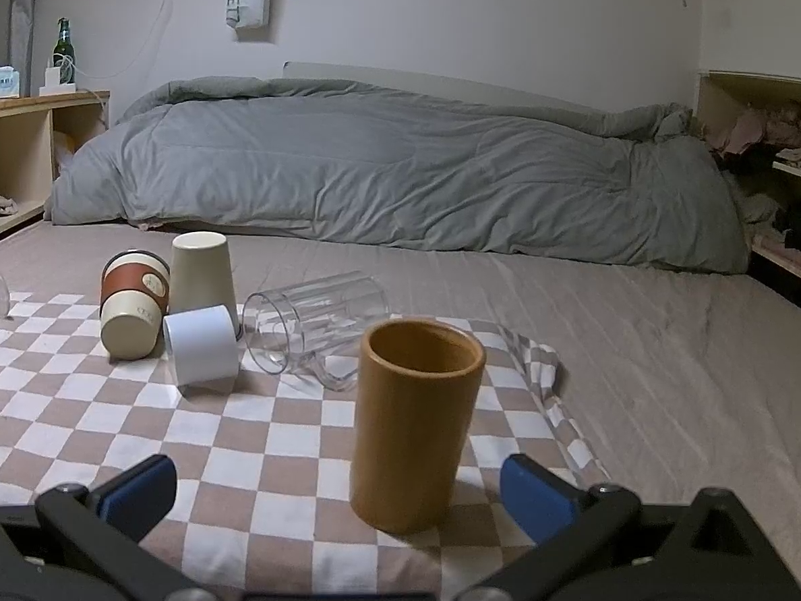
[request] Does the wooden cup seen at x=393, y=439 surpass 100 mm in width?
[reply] no
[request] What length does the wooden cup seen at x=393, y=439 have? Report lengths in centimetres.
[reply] approx. 13.4 cm
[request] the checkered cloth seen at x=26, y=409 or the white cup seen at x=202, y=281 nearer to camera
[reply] the checkered cloth
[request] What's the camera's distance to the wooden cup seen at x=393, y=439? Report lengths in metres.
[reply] approx. 0.268 m
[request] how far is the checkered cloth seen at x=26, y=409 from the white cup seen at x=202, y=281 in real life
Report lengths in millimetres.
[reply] approx. 206 mm
